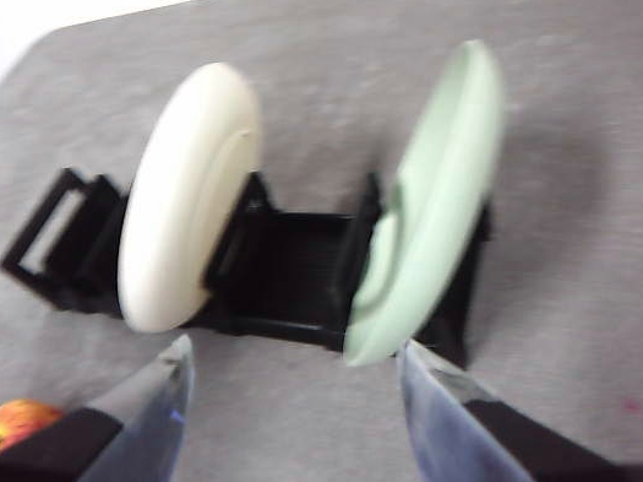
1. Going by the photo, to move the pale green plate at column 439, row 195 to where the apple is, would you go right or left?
left
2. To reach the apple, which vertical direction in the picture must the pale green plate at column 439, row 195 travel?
down
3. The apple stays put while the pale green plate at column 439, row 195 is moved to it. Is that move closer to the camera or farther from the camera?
farther
